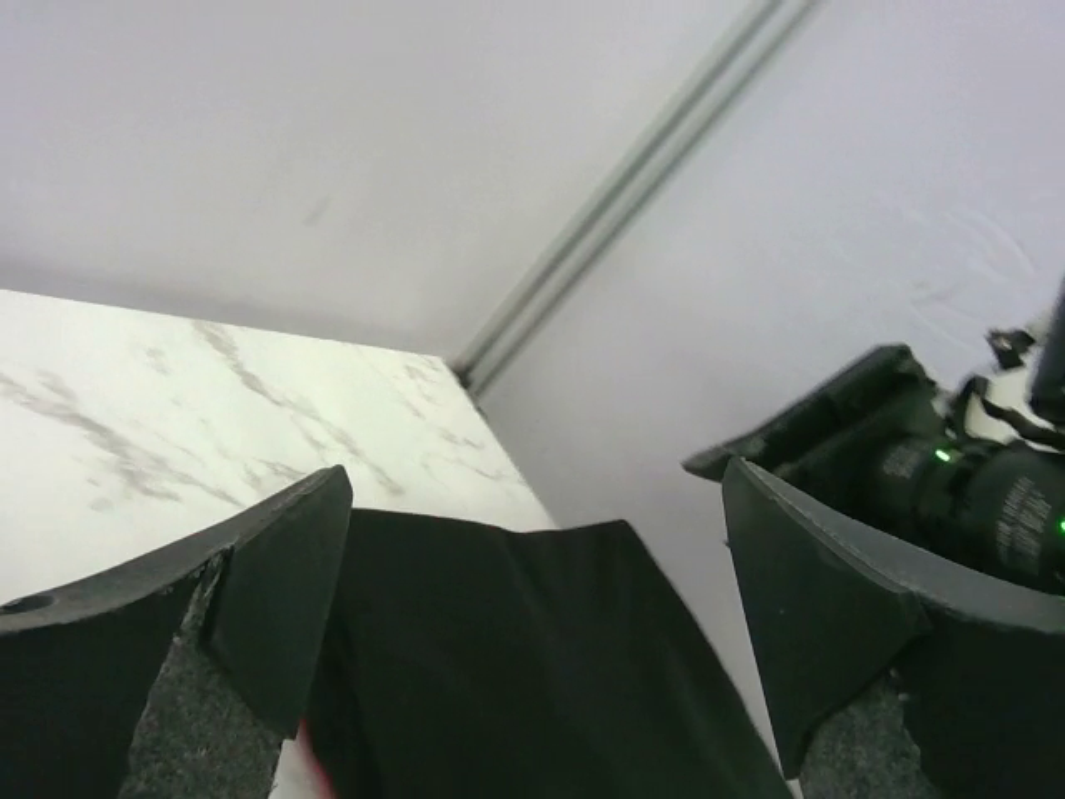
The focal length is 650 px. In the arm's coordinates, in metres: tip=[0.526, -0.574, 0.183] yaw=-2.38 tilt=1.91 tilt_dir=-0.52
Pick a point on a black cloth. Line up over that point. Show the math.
Black cloth: pixel (496, 661)
Where the gripper would land: below the picture
Gap right in the picture ≈ 0.068 m
Gap up in the picture ≈ 0.072 m
Picture right, in the arm's axes = (cos(yaw), sin(yaw)) = (cos(-2.38), sin(-2.38)) = (-0.724, -0.690)
Picture up, in the arm's axes = (-sin(yaw), cos(yaw)) = (0.690, -0.724)
Move = gap right × picture right + gap up × picture up = 0.068 × (-0.724, -0.690) + 0.072 × (0.690, -0.724) = (0.000, -0.099) m
New position = tip + move = (0.526, -0.574) + (0.000, -0.099) = (0.526, -0.673) m
Length of the move = √(0.000² + (-0.099)²) = 0.099 m
Lined up before moving (within 0.02 m)? 0.099 ≥ 0.02, so no
